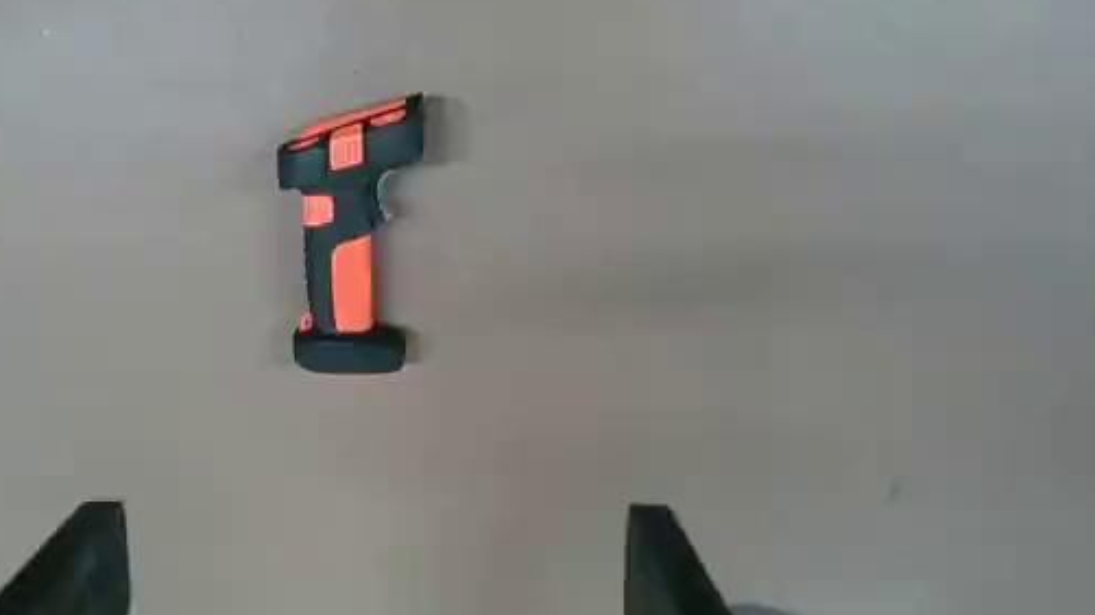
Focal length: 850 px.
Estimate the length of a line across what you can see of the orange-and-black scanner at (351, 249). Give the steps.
True span ≈ 18.4 cm
Endpoints: (351, 112), (351, 371)
Span in the image = 371 - 112 = 259 px
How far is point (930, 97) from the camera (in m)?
0.584
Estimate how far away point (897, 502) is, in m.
0.636
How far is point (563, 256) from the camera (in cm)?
60.9
